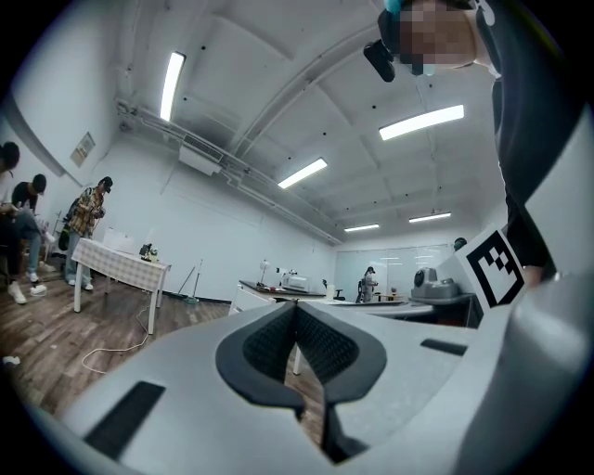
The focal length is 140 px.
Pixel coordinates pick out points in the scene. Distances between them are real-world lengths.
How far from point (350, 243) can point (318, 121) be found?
5114mm

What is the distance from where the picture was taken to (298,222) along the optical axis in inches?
188.09

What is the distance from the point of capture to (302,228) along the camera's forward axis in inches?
210.68

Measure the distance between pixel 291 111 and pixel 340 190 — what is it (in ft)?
9.219

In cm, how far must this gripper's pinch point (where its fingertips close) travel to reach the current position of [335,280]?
636.6

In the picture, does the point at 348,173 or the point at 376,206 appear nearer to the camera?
the point at 348,173

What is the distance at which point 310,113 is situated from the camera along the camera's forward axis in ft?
7.011

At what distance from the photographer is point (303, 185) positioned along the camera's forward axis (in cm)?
437.2

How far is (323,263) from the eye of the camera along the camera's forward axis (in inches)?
240.71

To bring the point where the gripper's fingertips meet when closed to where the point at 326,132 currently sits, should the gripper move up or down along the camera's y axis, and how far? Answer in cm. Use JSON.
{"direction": "up", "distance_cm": 229.8}

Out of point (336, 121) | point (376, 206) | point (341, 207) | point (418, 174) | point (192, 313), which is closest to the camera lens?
point (192, 313)

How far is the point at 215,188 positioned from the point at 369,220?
5951 mm

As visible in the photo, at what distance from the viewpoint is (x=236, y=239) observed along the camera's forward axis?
350.5 cm

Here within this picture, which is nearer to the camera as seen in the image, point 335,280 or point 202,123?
point 202,123

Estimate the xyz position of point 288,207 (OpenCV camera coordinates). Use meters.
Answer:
(-0.409, -1.031, 4.664)

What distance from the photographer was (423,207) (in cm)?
419.3

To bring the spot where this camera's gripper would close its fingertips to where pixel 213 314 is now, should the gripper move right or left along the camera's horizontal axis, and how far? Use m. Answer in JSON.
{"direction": "left", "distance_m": 1.689}

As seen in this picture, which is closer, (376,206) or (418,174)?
(418,174)

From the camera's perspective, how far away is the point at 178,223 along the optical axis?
2524 mm

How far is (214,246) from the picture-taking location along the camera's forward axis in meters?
3.102

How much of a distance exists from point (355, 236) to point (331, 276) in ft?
7.515

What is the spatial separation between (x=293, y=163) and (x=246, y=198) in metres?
1.666

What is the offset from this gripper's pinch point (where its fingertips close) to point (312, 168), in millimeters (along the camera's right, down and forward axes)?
(221, -1349, 2313)

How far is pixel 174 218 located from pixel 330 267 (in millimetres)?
6207

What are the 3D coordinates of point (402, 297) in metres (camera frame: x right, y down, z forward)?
(3.563, 2.104, 3.942)

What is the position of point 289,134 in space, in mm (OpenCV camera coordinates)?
(-242, -2276, 2616)

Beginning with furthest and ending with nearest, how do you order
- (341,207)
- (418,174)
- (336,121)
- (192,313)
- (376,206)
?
1. (341,207)
2. (376,206)
3. (418,174)
4. (336,121)
5. (192,313)
